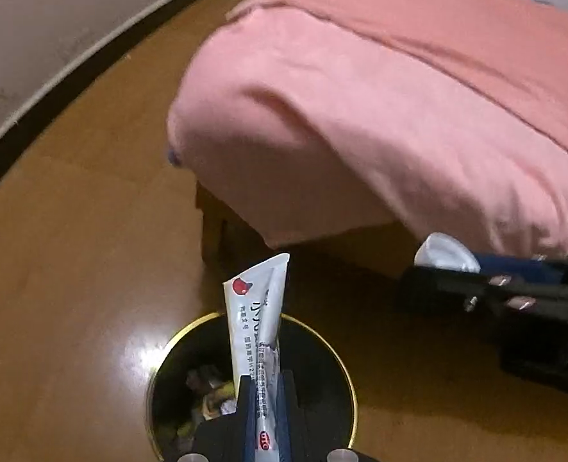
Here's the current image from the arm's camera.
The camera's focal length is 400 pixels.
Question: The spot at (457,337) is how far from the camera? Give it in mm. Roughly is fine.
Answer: 793 millimetres.

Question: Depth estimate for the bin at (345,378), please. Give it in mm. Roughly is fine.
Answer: 437 millimetres.

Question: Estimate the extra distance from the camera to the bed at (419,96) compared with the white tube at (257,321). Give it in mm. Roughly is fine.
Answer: 378 millimetres.

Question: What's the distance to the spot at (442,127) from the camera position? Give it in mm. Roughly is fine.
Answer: 463 millimetres.

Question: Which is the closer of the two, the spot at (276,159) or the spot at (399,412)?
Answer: The spot at (276,159).

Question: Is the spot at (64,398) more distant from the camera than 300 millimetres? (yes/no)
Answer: Yes.

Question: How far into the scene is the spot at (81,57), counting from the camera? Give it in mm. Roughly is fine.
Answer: 992 millimetres.

